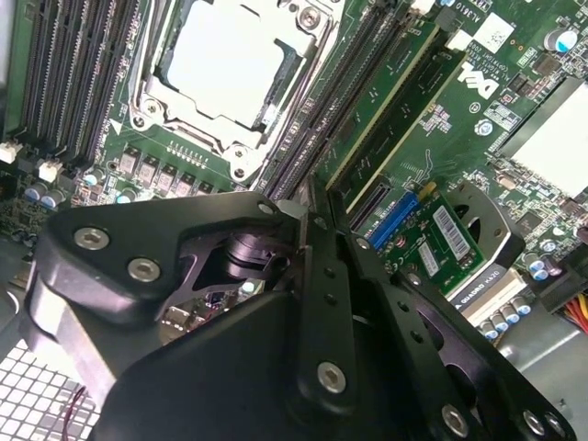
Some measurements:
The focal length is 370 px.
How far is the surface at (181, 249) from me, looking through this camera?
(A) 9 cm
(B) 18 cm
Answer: (A) 9 cm
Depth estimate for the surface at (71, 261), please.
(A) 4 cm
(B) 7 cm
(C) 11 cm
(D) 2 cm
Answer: (B) 7 cm
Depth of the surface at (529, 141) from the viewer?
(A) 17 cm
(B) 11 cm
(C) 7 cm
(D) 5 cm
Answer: (A) 17 cm
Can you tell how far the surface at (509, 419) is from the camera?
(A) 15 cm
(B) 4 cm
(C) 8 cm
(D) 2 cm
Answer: (C) 8 cm
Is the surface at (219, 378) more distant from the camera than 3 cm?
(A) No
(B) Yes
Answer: (B) Yes
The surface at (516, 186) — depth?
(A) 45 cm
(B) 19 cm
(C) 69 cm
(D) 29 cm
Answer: (B) 19 cm
